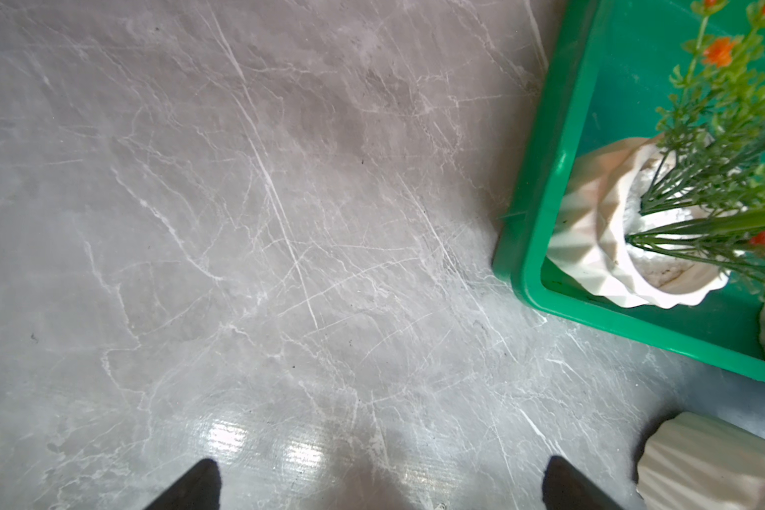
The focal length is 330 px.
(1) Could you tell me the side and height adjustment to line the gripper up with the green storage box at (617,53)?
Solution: 16.8 cm right and 12.0 cm up
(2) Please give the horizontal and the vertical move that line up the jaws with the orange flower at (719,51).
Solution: 11.6 cm right and 10.4 cm up
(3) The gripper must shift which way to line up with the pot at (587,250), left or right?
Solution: Right
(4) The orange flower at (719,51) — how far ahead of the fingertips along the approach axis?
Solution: About 7.5 cm
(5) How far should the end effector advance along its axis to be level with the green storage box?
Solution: About 22.4 cm
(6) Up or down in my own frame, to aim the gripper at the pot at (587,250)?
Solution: Up
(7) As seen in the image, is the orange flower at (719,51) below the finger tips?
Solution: No
